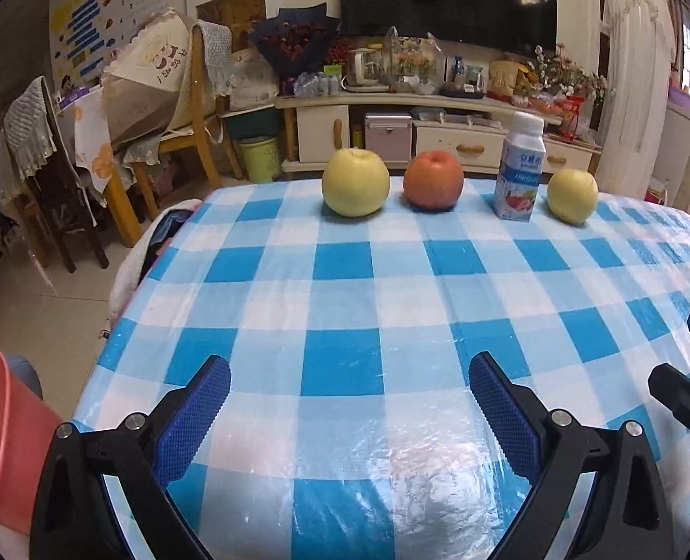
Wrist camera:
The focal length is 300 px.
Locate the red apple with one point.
433,180
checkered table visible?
yep
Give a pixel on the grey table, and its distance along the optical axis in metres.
I can't find the grey table in this picture.
